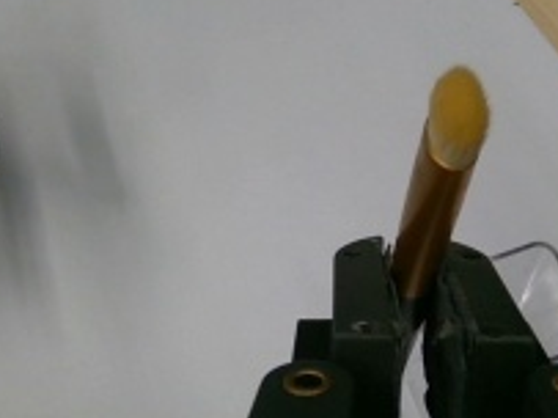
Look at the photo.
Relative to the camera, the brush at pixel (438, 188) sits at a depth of 3 in.
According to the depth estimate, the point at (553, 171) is 14 in from the camera.
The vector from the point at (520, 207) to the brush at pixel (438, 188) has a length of 12 in.
